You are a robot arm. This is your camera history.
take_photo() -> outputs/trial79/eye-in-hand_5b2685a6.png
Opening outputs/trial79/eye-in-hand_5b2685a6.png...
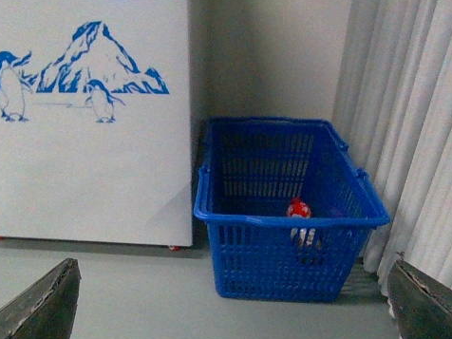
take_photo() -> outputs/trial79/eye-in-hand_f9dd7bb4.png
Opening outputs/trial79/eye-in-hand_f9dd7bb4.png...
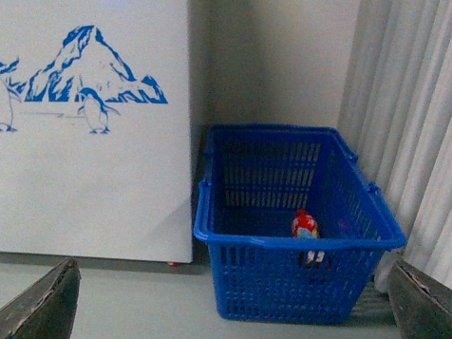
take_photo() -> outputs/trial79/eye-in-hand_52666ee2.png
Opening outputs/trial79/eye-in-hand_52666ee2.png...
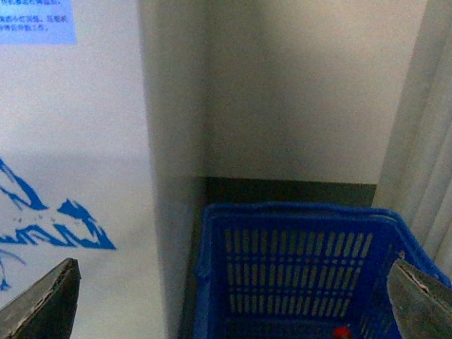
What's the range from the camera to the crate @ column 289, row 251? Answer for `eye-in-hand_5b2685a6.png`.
Measured from the camera, the crate @ column 289, row 251 is 72.8cm away.
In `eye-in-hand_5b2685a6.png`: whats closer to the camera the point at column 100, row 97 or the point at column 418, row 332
Measured from the camera, the closer of the point at column 100, row 97 and the point at column 418, row 332 is the point at column 418, row 332.
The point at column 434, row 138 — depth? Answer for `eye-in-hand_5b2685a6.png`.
From where the picture was taken, the point at column 434, row 138 is about 62.2cm away.
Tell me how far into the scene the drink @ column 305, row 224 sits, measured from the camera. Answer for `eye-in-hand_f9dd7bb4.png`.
The z-distance from the camera to the drink @ column 305, row 224 is 89.4cm.
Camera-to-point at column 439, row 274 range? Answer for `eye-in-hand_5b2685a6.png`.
The distance from the camera to the point at column 439, row 274 comes out to 61.8cm.
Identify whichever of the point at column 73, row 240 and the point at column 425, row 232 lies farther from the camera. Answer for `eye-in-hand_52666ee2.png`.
Of the point at column 73, row 240 and the point at column 425, row 232, the one sitting further away is the point at column 425, row 232.
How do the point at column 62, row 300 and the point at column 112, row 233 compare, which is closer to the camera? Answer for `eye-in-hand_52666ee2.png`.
Comparing the point at column 62, row 300 and the point at column 112, row 233, the smaller distance from the camera belongs to the point at column 62, row 300.
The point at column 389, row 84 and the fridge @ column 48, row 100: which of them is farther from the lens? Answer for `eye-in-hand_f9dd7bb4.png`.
Given the point at column 389, row 84 and the fridge @ column 48, row 100, the farther one from the lens is the point at column 389, row 84.
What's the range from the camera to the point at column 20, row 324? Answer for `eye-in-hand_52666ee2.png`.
The estimated depth of the point at column 20, row 324 from the camera is 6.9cm.
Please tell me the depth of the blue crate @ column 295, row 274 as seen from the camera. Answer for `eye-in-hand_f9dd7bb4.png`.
The range from the camera to the blue crate @ column 295, row 274 is 67.9cm.
